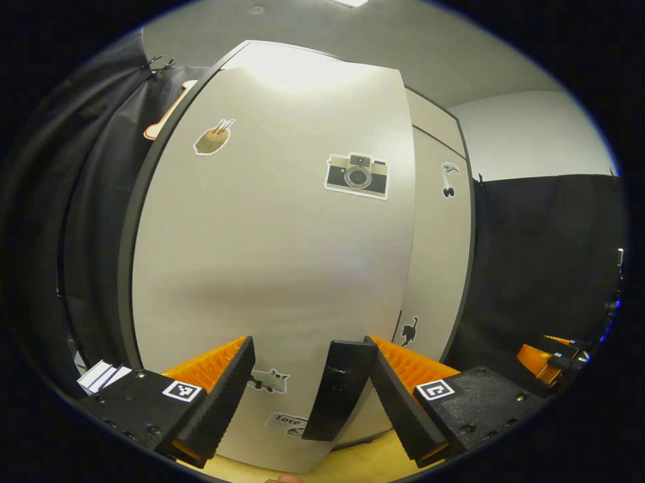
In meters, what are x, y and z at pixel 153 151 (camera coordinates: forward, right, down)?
(0.140, -0.159, -0.099)

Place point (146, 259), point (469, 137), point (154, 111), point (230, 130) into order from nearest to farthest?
point (146, 259), point (230, 130), point (154, 111), point (469, 137)

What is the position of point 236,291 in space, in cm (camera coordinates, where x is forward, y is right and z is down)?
(14.7, -6.4, 4.2)

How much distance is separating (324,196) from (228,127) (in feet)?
0.392

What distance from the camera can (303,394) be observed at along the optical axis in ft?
0.470

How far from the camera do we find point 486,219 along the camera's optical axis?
624 mm

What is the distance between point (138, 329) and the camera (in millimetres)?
122

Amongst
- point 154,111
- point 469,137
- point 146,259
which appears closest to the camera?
point 146,259

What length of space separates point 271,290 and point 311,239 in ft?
0.173

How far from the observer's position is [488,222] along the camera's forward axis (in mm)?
619

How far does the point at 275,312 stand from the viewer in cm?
15.0

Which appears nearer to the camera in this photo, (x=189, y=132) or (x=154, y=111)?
(x=189, y=132)

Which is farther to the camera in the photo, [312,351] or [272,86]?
[272,86]

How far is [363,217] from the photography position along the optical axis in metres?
0.171

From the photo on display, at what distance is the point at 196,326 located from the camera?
0.447 ft

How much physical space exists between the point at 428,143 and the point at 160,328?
0.467 metres

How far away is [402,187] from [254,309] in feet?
0.561

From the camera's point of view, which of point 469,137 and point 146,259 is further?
point 469,137

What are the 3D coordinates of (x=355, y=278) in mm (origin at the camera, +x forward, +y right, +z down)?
(164, 26, 33)

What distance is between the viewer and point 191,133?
15.2 cm

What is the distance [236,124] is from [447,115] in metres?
0.484

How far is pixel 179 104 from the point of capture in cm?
14.9

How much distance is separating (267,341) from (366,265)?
104 mm
